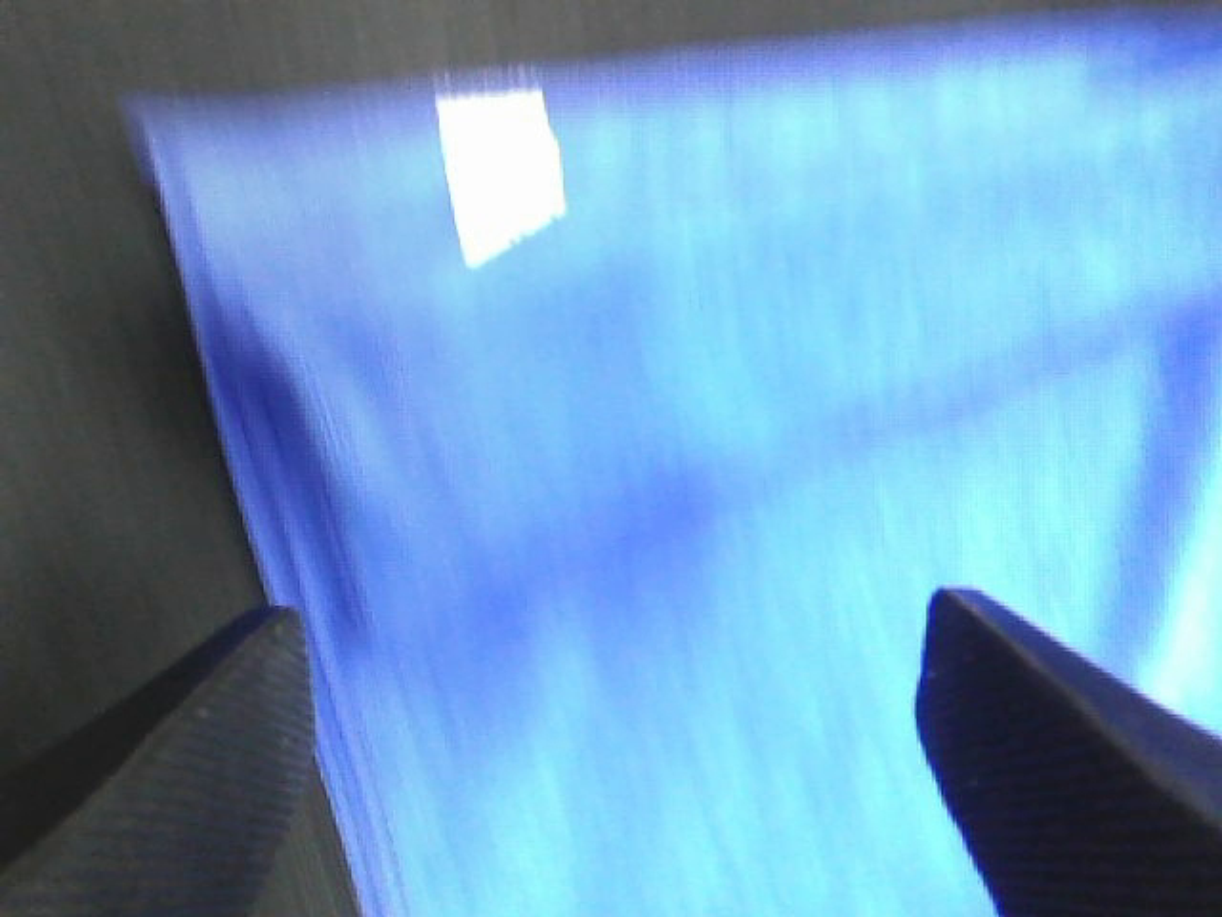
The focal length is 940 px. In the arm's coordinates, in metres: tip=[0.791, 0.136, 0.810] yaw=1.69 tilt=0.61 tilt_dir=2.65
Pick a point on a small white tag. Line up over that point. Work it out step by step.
Small white tag: pixel (501, 178)
Where the gripper would land: (454, 614)
Offset right in the image ~ 0.007 m
Offset up in the image ~ 0.094 m
Image right, in the arm's axes = (cos(yaw), sin(yaw)) = (cos(1.69), sin(1.69)) = (-0.119, 0.993)
Image up, in the arm's axes = (-sin(yaw), cos(yaw)) = (-0.993, -0.119)
Move = offset right * image right + offset up * image up = 0.007 * (-0.119, 0.993) + 0.094 * (-0.993, -0.119) = (-0.094, -0.004) m
New position = tip + move = (0.791, 0.136) + (-0.094, -0.004) = (0.697, 0.132) m
Distance to move = sqrt((-0.094)**2 + (-0.004)**2) = 0.094 m
Lined up to begin with (within 0.02 m)? 0.094 >= 0.02, so no
